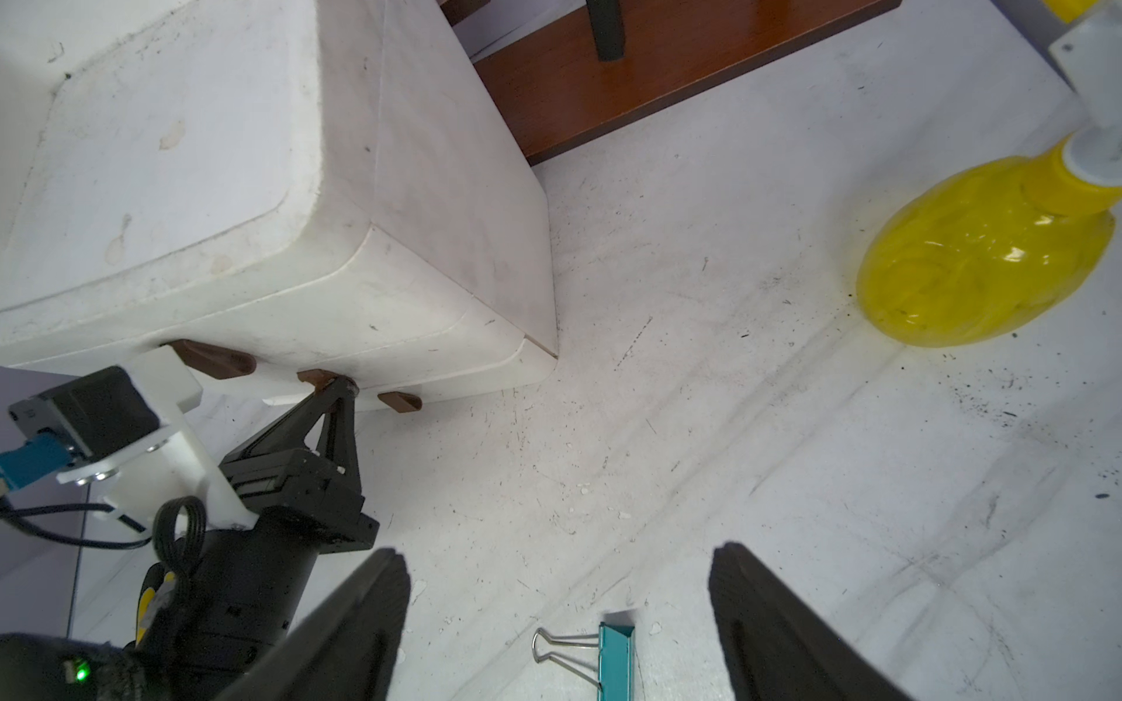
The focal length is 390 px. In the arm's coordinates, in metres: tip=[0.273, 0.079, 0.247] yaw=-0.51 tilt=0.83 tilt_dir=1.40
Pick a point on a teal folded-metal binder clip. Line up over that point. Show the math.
Teal folded-metal binder clip: pixel (617, 651)
Going straight down, the gripper lands at: (658, 504)
Gap right in the image ~ -0.034 m
Gap up in the image ~ -0.091 m
Image right, in the arm's axes = (cos(yaw), sin(yaw)) = (cos(-0.51), sin(-0.51)) = (0.873, -0.488)
Image up, in the arm's axes = (-sin(yaw), cos(yaw)) = (0.488, 0.873)
Move = gap right * image right + gap up * image up = -0.034 * (0.873, -0.488) + (-0.091) * (0.488, 0.873) = (-0.074, -0.063) m
Goal = tip + move = (0.273, 0.079) + (-0.074, -0.063) = (0.199, 0.016) m
Distance to move = sqrt((-0.074)**2 + (-0.063)**2) = 0.097 m
Lined up before moving (within 0.02 m)? 0.097 >= 0.02, so no
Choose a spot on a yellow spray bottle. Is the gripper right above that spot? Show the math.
Yellow spray bottle: pixel (995, 244)
Going straight down, the gripper lands at: (658, 504)
Gap right in the image ~ 0.181 m
Gap up in the image ~ 0.122 m
Image right, in the arm's axes = (cos(yaw), sin(yaw)) = (cos(-0.51), sin(-0.51)) = (0.873, -0.488)
Image up, in the arm's axes = (-sin(yaw), cos(yaw)) = (0.488, 0.873)
Move = gap right * image right + gap up * image up = 0.181 * (0.873, -0.488) + 0.122 * (0.488, 0.873) = (0.218, 0.018) m
Goal = tip + move = (0.273, 0.079) + (0.218, 0.018) = (0.491, 0.097) m
Distance to move = sqrt(0.218**2 + 0.018**2) = 0.219 m
Lined up (within 0.02 m)? 0.219 >= 0.02, so no
